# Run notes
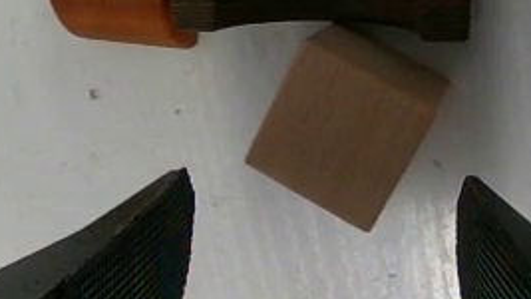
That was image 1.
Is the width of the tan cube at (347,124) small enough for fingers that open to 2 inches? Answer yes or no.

yes

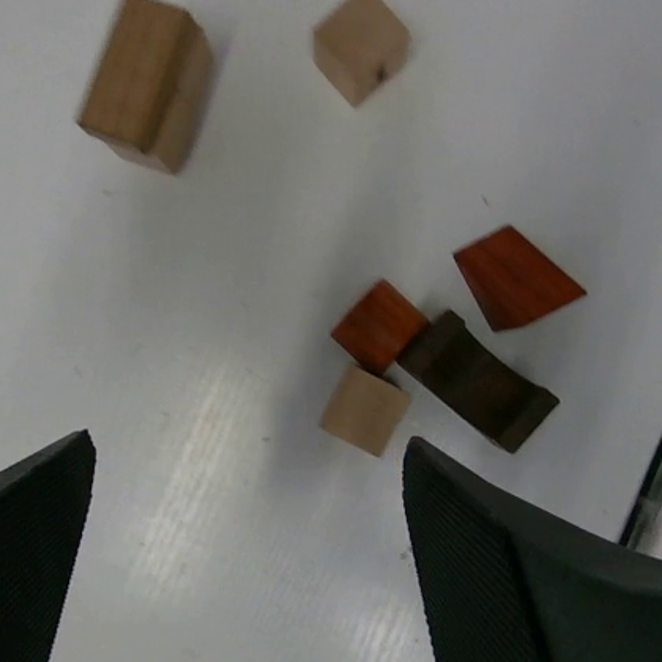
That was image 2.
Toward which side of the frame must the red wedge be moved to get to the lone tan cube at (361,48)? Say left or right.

left

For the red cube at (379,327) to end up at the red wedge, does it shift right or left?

right

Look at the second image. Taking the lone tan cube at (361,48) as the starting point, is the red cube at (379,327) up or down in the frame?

down

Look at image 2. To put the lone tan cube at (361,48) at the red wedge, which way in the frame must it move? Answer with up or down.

down

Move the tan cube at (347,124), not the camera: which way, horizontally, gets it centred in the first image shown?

left

